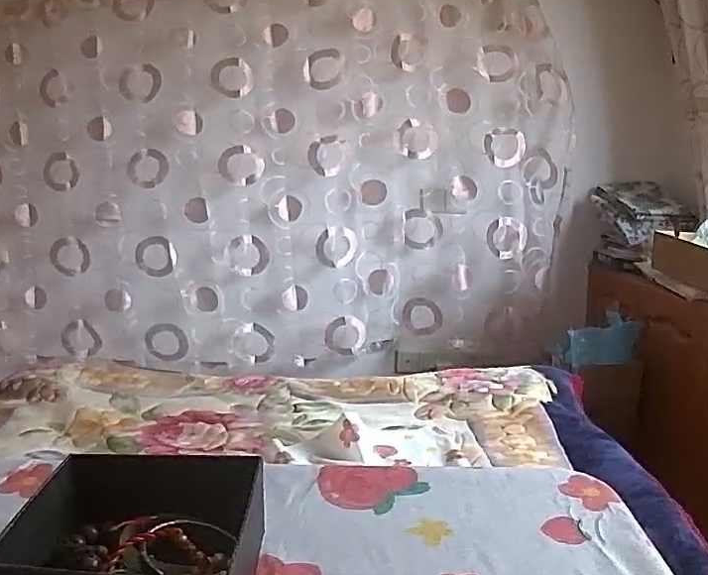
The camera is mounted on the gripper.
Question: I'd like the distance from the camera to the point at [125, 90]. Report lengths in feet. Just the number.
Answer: 6.5

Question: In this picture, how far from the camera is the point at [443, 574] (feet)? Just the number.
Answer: 1.1

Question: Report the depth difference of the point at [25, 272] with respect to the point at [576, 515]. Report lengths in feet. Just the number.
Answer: 5.5

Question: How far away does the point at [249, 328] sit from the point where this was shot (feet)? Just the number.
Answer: 7.1

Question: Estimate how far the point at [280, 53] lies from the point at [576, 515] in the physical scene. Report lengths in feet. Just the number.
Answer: 6.4

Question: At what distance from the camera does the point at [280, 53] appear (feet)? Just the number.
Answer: 6.7

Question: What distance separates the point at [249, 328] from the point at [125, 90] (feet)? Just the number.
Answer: 3.2

